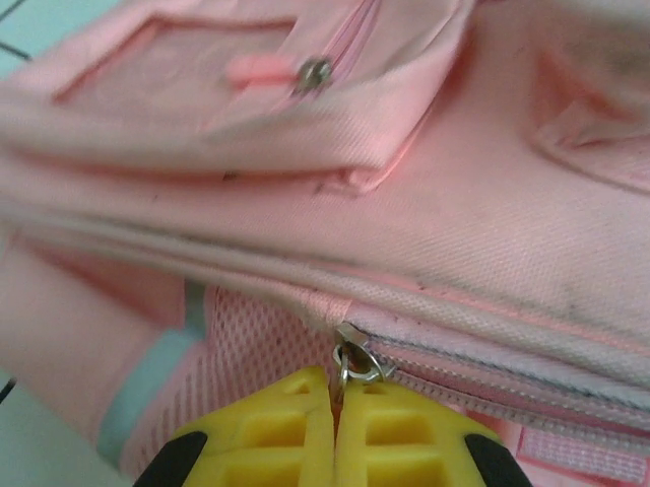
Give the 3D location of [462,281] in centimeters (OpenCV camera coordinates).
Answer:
(3.0, 0.8, 8.7)

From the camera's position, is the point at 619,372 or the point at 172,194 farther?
the point at 172,194

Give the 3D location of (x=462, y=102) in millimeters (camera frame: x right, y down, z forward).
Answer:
(44, -45, 127)

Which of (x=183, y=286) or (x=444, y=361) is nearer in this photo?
(x=444, y=361)

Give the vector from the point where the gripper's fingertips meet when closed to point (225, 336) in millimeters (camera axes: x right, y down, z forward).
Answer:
(-30, -8, 23)

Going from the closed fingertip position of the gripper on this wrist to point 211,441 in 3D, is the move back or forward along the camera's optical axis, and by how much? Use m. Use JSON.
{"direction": "back", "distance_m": 0.031}

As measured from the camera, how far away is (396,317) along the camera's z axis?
0.08 metres

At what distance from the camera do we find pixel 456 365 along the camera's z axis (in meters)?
0.08

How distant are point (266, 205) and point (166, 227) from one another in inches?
1.14

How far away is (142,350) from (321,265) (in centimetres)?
6.7

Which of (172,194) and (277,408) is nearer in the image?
(277,408)

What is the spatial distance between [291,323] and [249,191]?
38 mm

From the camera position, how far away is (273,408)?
73 mm

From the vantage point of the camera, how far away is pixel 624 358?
0.239 feet

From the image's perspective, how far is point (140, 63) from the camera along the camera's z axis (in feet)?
0.55

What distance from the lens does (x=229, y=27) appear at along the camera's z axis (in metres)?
0.17

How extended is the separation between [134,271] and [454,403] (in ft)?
0.33

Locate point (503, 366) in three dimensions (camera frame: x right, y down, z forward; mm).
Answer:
(34, 23, 76)

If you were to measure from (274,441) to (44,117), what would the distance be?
133mm

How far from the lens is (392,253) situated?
93 mm

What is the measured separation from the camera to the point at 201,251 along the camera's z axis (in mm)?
103

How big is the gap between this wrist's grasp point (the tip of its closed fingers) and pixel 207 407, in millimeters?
38

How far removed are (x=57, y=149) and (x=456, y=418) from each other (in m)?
0.14

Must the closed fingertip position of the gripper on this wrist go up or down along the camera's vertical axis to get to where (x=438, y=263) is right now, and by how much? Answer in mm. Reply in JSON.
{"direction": "up", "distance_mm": 30}

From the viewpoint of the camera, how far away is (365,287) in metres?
0.09
